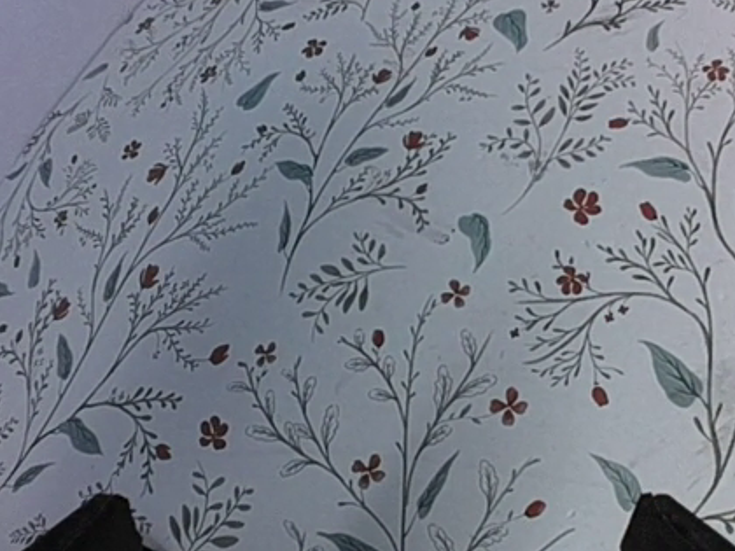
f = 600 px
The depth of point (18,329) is 350 millimetres.
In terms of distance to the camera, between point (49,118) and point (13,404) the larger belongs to point (49,118).
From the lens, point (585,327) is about 227 millimetres away.
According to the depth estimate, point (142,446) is 279 millimetres from the camera.
